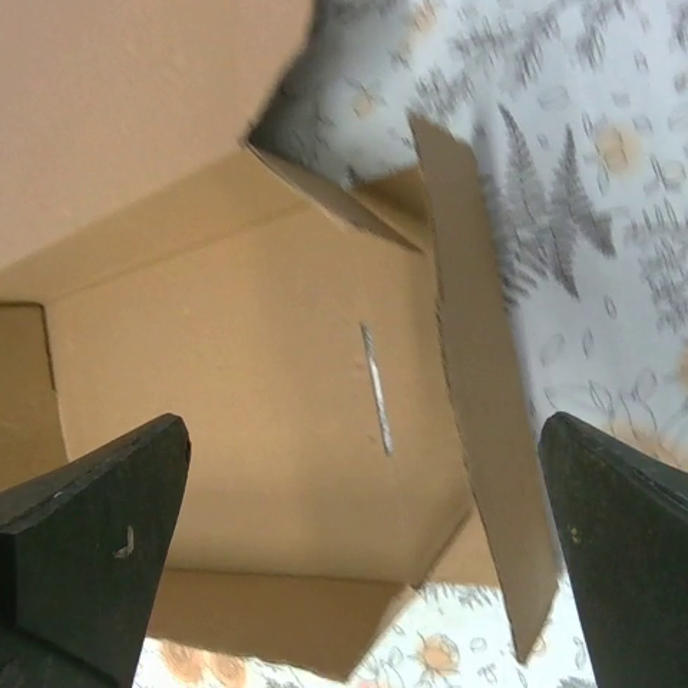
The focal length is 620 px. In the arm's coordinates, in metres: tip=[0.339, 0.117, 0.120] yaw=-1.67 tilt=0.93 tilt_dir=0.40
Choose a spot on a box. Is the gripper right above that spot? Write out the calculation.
Box: at (169, 278)
Going straight down, the gripper lands at: (469, 392)
Offset right in the picture ≈ -0.201 m
Offset up in the picture ≈ 0.041 m
Picture right, in the arm's axes = (cos(yaw), sin(yaw)) = (cos(-1.67), sin(-1.67)) = (-0.099, -0.995)
Picture up, in the arm's axes = (-sin(yaw), cos(yaw)) = (0.995, -0.099)
Move = offset right · picture right + offset up · picture up = -0.201 · (-0.099, -0.995) + 0.041 · (0.995, -0.099) = (0.061, 0.196) m
New position = tip + move = (0.339, 0.117) + (0.061, 0.196) = (0.400, 0.313) m
Distance to move = √(0.061² + 0.196²) = 0.205 m
Lined up (within 0.02 m)? 0.205 ≥ 0.02, so no
